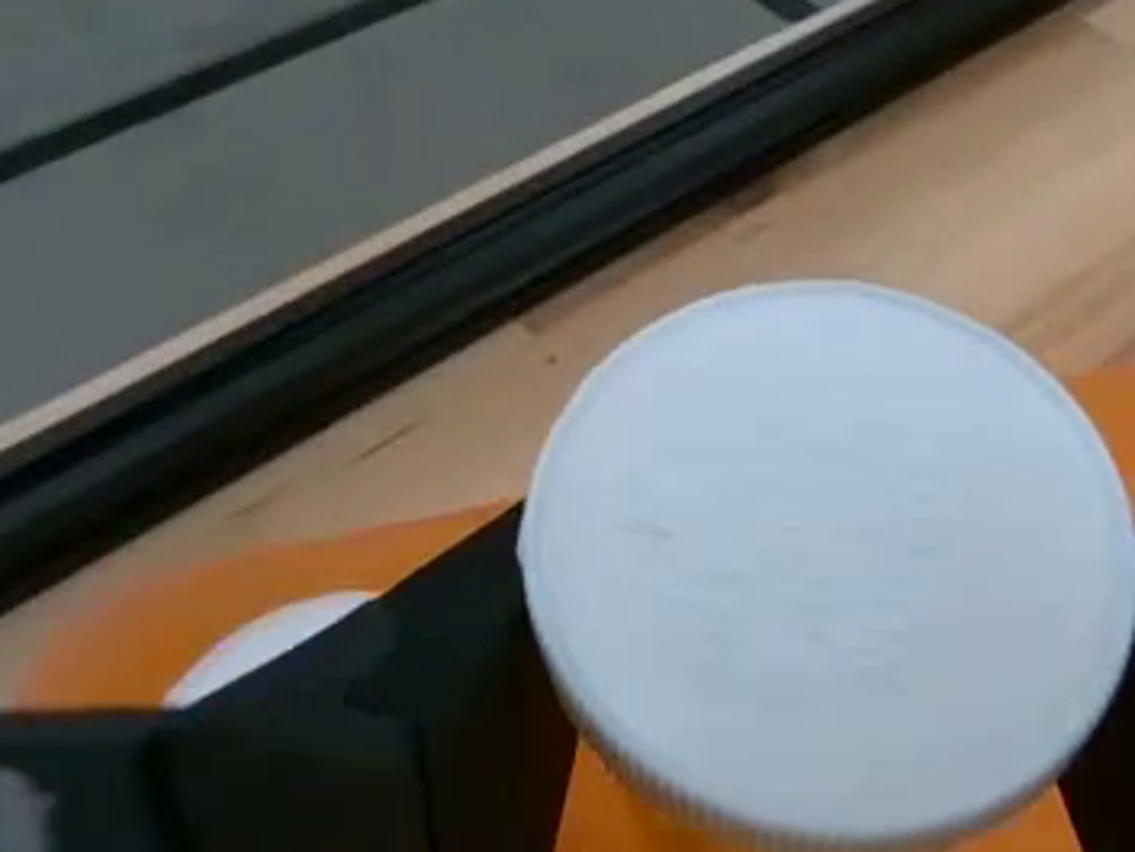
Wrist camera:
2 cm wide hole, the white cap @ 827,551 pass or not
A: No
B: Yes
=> A
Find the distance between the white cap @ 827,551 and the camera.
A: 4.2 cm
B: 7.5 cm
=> B
